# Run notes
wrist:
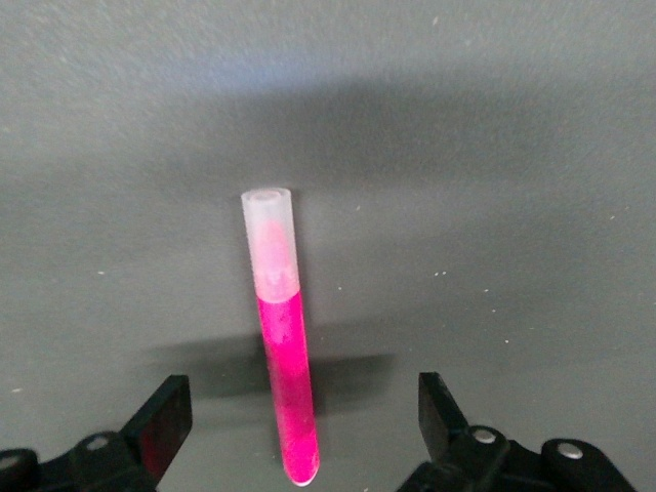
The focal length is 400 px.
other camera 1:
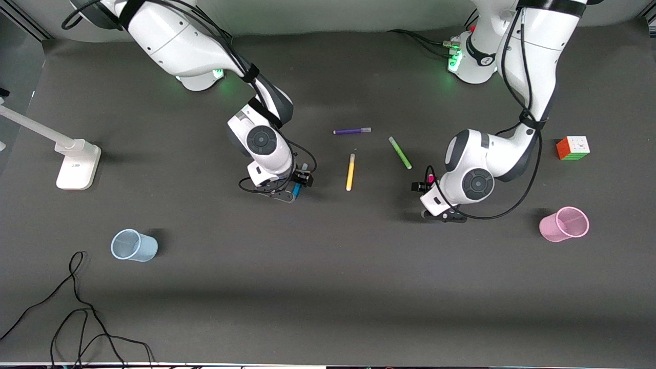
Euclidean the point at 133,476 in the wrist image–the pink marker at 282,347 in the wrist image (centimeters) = 7
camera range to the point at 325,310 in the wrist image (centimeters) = 15
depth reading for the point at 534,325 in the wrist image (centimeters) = 16
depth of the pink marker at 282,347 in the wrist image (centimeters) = 15
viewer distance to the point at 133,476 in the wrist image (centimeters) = 9
